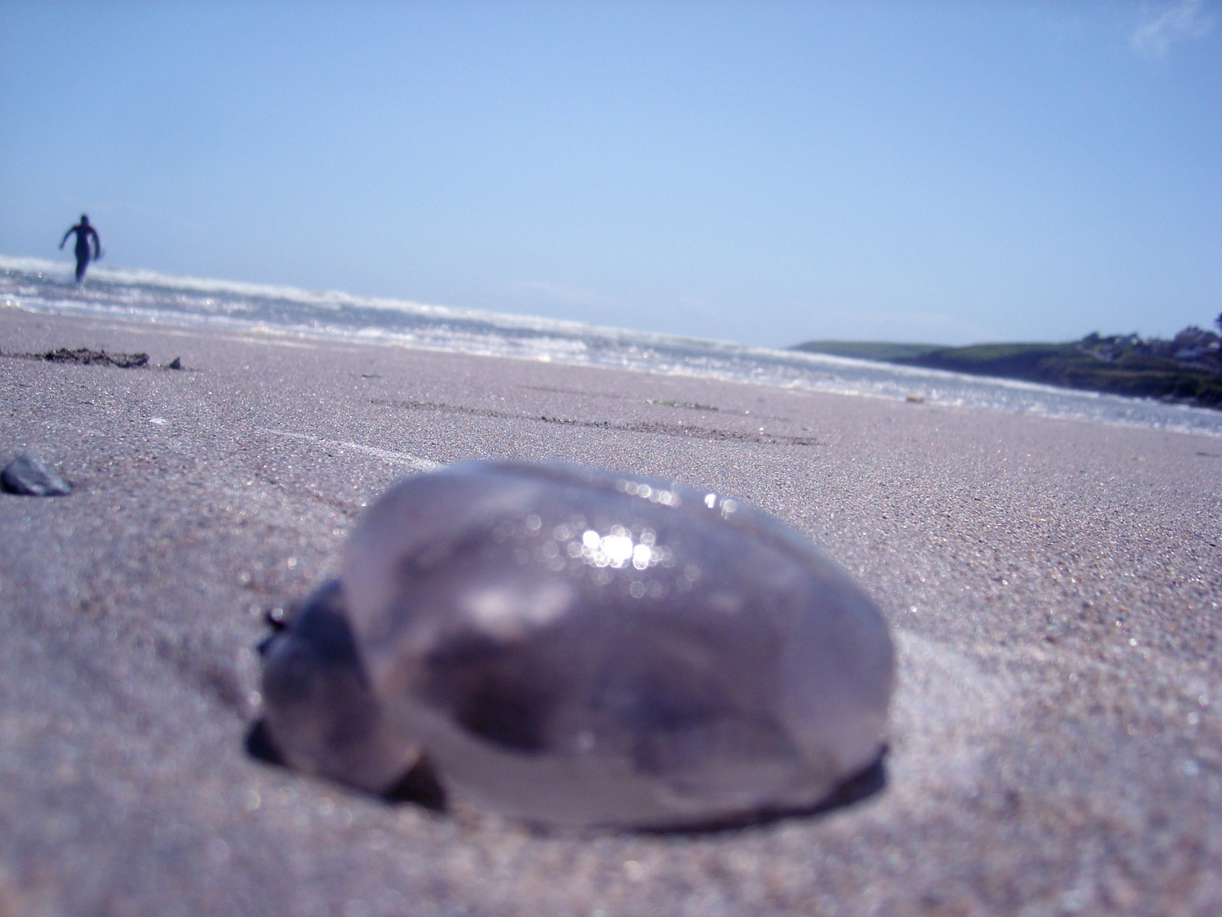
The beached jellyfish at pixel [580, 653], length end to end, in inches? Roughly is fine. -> 3 inches.
